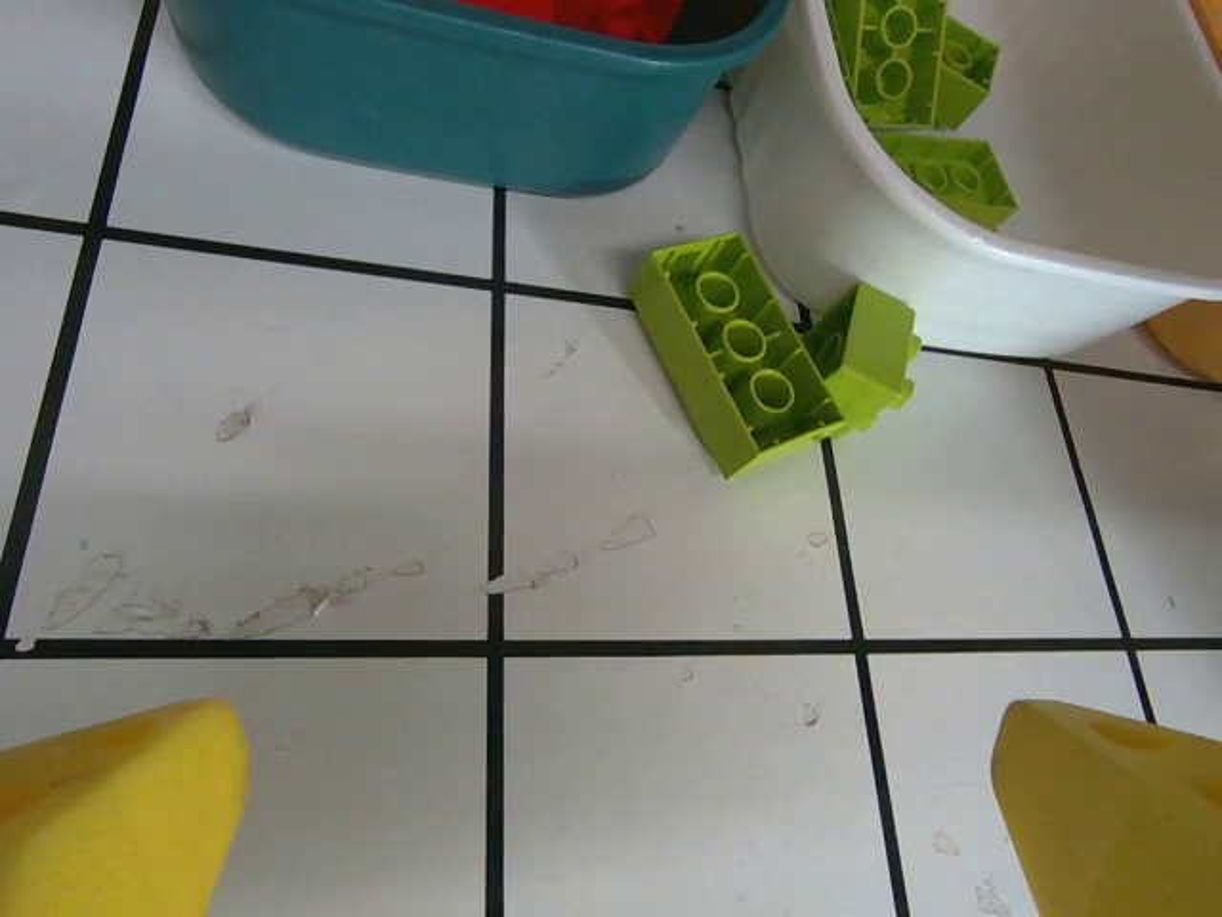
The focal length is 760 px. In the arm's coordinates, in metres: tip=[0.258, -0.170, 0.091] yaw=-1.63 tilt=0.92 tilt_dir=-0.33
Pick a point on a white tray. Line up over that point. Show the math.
White tray: pixel (1100, 115)
Going straight down, the gripper lands at: (489, 762)
Error right in the image ≈ 0.211 m
Error up in the image ≈ 0.229 m
Image right, in the arm's axes = (cos(yaw), sin(yaw)) = (cos(-1.63), sin(-1.63)) = (-0.059, -0.998)
Image up, in the arm's axes = (-sin(yaw), cos(yaw)) = (0.998, -0.059)
Move = error right × image right + error up × image up = 0.211 × (-0.059, -0.998) + 0.229 × (0.998, -0.059) = (0.216, -0.224) m
Target = tip + move = (0.258, -0.170) + (0.216, -0.224) = (0.474, -0.394) m
Length of the move = √(0.216² + (-0.224)²) = 0.311 m
Lined up before moving (within 0.02 m)? 0.311 ≥ 0.02, so no
